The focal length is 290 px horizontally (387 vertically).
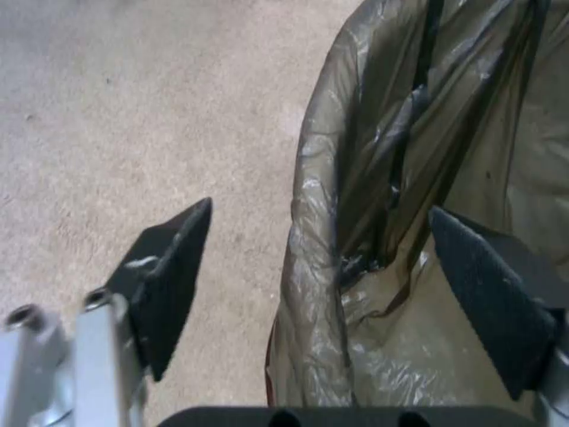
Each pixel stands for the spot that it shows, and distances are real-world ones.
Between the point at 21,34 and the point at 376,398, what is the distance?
599mm

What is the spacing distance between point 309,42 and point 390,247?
0.348 meters

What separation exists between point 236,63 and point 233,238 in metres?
0.231

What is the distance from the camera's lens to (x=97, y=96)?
39.8 centimetres

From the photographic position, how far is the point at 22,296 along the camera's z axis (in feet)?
0.941

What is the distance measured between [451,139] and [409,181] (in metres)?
0.034

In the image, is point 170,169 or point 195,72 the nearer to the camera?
point 170,169

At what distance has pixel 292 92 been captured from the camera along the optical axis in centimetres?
45.2

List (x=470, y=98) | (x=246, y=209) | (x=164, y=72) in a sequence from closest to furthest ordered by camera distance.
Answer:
(x=470, y=98) < (x=246, y=209) < (x=164, y=72)

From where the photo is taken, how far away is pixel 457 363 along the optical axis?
0.257 metres

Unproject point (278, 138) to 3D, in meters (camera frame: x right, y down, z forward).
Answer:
(-0.008, -0.083, 0.413)

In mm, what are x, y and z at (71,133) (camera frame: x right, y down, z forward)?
(-272, -80, 370)

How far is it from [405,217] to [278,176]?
7.55 inches

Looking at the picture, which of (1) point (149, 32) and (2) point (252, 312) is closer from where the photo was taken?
(2) point (252, 312)

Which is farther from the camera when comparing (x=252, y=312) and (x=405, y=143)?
(x=252, y=312)

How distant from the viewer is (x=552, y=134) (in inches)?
7.03

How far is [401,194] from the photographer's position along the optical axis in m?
0.216

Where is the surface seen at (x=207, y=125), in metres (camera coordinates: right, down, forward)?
(-0.106, -0.095, 0.404)

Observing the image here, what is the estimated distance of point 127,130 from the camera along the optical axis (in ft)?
1.252

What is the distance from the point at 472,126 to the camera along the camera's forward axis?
19.4 cm

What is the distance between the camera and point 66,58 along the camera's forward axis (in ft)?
1.378

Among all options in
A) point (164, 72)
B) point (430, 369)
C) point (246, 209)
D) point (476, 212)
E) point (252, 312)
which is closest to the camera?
point (476, 212)

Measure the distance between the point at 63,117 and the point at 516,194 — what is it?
49.1cm
